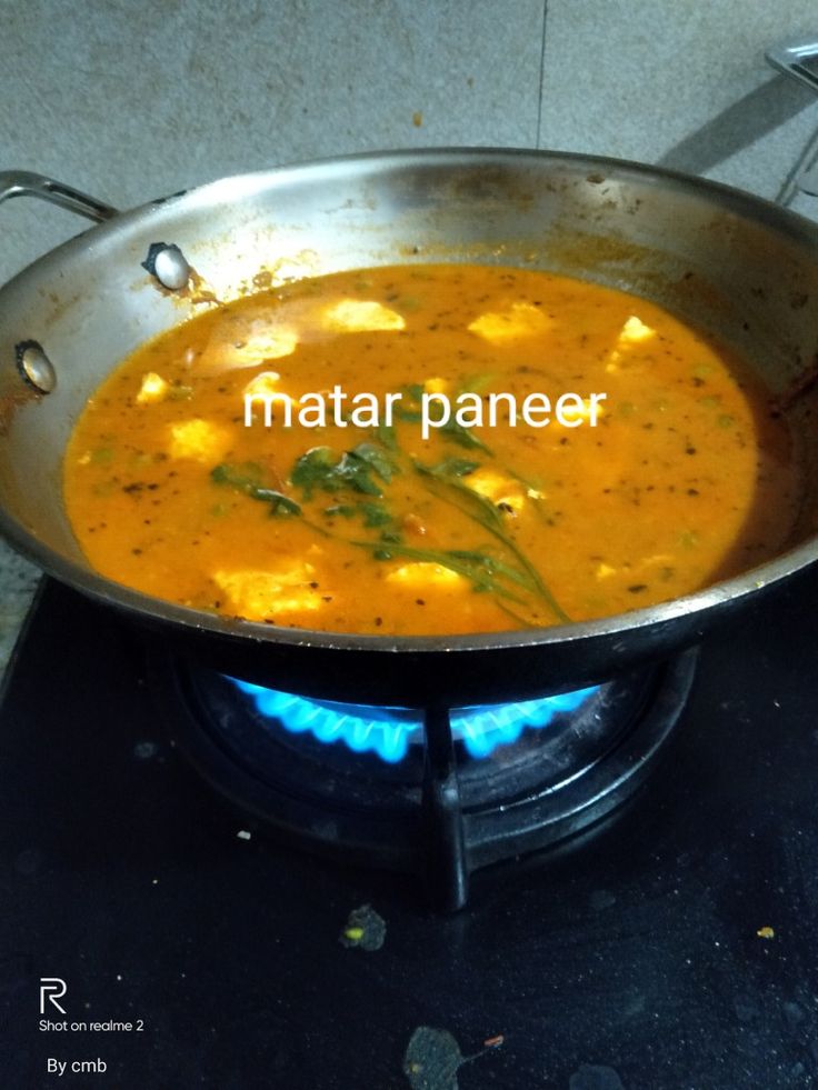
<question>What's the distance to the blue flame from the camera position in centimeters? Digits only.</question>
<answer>49.4</answer>
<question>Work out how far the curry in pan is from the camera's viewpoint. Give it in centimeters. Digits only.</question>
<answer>53.3</answer>
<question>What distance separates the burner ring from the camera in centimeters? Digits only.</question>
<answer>48.8</answer>
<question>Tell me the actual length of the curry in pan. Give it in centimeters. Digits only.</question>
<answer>25.5</answer>
